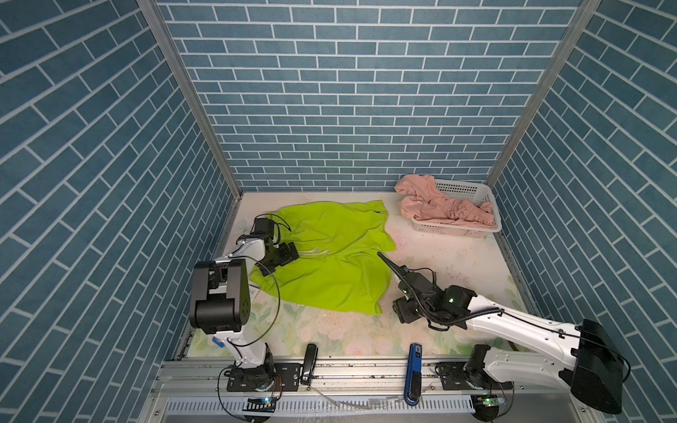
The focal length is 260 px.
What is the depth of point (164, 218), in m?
0.789
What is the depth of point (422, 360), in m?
0.778
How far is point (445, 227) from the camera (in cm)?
101.6
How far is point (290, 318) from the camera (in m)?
0.868
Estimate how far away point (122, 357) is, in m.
0.640
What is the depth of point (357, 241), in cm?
103.0
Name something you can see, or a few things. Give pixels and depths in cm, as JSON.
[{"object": "blue black handheld device", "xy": [412, 392], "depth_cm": 68.6}]
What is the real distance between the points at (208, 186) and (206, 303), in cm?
70.4
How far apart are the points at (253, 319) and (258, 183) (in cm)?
64.6
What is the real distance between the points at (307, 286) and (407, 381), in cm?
42.6
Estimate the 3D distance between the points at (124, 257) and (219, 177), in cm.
57.1
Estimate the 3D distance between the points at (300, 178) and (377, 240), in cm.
48.3
